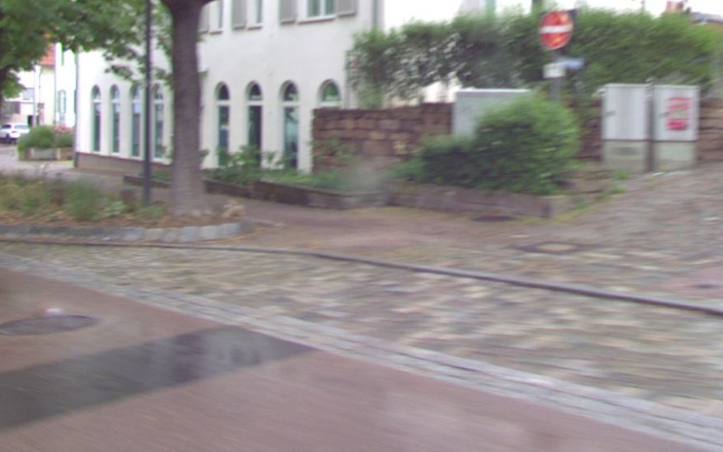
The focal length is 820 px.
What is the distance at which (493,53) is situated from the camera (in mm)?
15380

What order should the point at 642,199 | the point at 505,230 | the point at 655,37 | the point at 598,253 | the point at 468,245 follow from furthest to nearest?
1. the point at 655,37
2. the point at 642,199
3. the point at 505,230
4. the point at 468,245
5. the point at 598,253

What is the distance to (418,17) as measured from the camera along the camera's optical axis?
645 inches

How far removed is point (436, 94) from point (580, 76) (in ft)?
14.5

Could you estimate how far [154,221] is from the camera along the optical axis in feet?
38.8

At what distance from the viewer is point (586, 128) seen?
556 inches

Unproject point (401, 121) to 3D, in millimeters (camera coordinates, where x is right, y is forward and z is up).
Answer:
(805, 15839, 1973)

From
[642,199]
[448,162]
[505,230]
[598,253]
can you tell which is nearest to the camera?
[598,253]

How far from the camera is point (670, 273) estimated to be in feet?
46.5

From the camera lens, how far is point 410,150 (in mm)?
15764

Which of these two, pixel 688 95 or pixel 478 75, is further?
pixel 478 75

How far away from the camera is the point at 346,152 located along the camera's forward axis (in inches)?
617

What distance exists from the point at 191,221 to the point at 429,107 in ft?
18.9

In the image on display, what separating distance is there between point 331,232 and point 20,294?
6446mm

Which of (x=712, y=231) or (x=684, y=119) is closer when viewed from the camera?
(x=712, y=231)

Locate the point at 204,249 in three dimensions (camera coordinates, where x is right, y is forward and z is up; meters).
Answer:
(-1.94, 10.71, -0.26)

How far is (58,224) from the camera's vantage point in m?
12.5

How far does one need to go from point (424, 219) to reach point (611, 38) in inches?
215

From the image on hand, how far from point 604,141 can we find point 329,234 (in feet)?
19.6

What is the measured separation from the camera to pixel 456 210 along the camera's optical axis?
1352 centimetres

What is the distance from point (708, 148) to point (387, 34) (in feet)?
22.3

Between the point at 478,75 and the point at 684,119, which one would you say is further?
the point at 478,75

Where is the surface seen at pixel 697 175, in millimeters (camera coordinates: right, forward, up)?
(5854, 13765, 817)
